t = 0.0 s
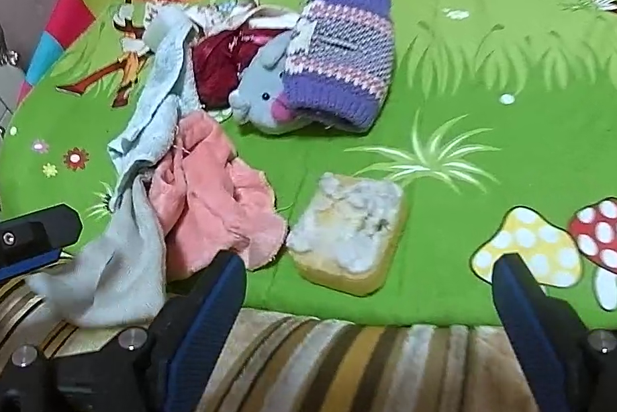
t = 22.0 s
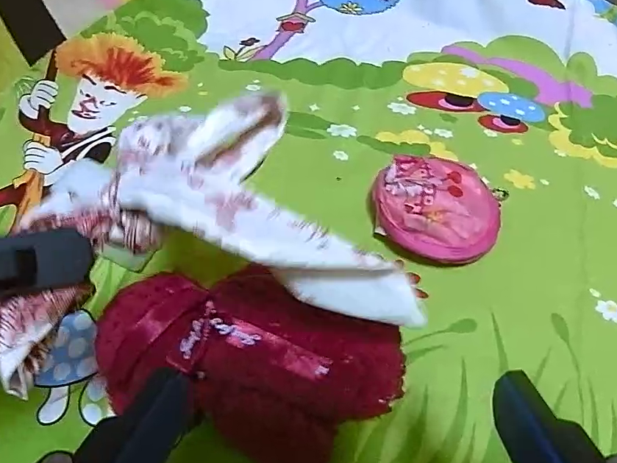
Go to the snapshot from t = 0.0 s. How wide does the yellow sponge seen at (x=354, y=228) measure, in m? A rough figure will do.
0.06 m
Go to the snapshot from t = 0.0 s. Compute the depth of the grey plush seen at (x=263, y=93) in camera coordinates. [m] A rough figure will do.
0.30 m
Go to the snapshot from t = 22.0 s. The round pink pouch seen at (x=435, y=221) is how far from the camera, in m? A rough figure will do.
0.23 m
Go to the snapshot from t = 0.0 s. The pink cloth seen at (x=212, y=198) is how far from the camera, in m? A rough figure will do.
0.23 m
